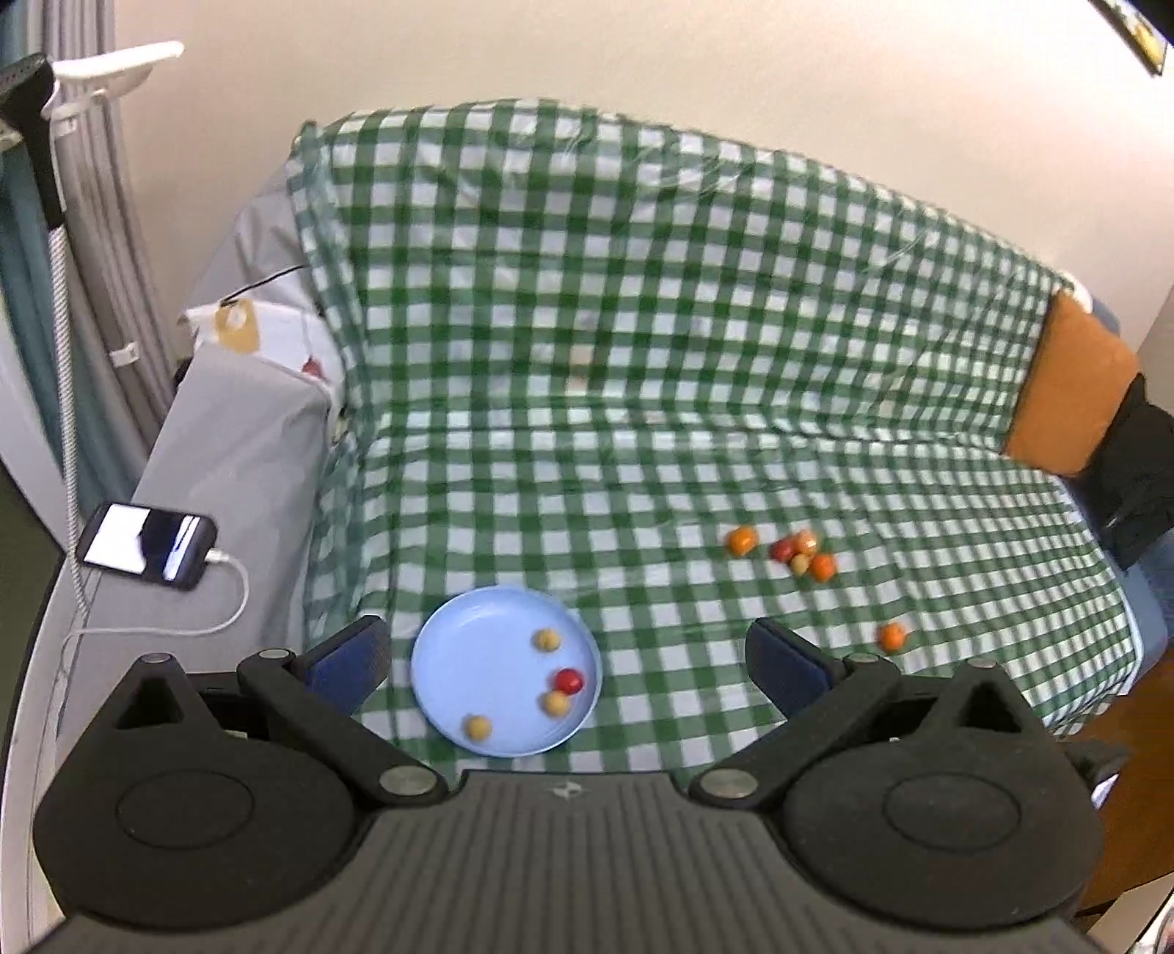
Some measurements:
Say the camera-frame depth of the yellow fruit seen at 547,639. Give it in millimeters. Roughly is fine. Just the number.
577
